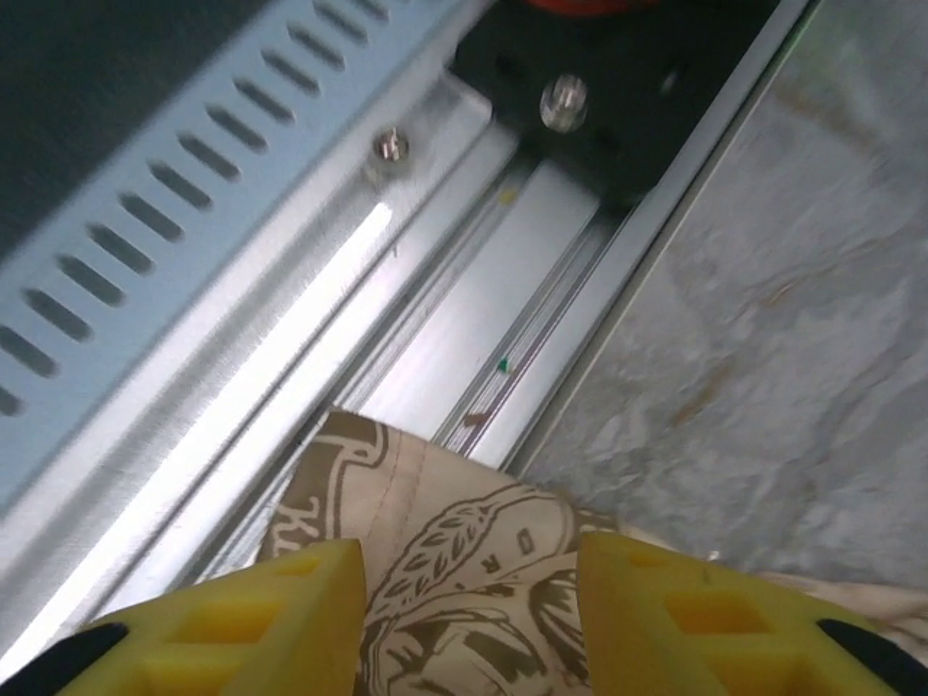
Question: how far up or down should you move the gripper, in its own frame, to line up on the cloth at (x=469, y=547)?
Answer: It's 1.0 inches down in the gripper's frame.

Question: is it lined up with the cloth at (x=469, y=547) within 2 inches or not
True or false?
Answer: true

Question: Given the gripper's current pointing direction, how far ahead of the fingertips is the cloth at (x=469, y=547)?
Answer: 1.1 inches more.

